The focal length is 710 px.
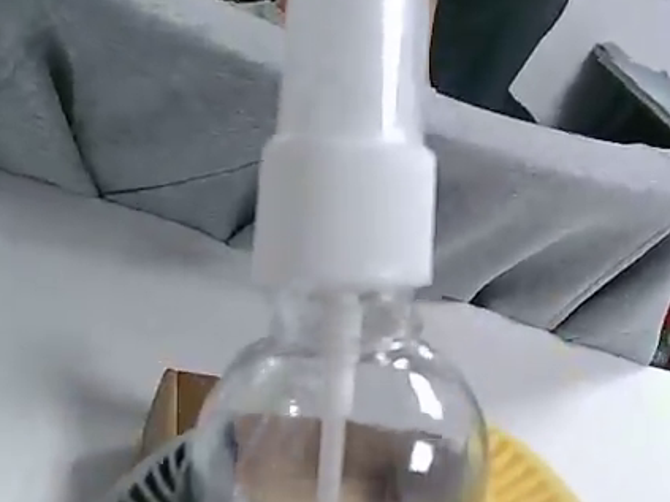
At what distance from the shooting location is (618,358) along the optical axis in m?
0.587

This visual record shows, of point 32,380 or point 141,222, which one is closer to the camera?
point 32,380

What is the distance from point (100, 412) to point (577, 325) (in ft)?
1.265

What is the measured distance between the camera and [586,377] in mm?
544

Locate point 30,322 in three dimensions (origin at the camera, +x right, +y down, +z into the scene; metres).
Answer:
(-0.164, 0.039, 0.382)

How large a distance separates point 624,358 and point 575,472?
171 mm

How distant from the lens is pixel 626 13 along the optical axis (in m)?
2.446

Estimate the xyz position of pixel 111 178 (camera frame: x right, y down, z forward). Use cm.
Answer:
(-14.9, -4.9, 47.8)

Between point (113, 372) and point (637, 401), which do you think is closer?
point (113, 372)

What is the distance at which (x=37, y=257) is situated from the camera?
42.5 cm

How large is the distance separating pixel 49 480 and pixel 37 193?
0.224 m

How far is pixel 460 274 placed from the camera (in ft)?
1.776

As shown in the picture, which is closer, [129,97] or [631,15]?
[129,97]

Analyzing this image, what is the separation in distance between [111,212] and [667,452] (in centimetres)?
42.3

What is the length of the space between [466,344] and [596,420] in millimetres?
104

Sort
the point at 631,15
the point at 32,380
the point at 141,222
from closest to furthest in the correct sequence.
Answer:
1. the point at 32,380
2. the point at 141,222
3. the point at 631,15

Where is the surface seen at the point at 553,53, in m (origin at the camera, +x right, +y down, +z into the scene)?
(0.746, -0.674, 2.511)

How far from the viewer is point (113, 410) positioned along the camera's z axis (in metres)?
0.355

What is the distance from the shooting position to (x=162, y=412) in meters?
0.310

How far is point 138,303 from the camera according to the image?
0.425 metres

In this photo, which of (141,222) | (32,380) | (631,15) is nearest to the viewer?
(32,380)

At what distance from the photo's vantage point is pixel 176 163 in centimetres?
46.0

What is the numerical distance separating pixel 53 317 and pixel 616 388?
40.8 centimetres
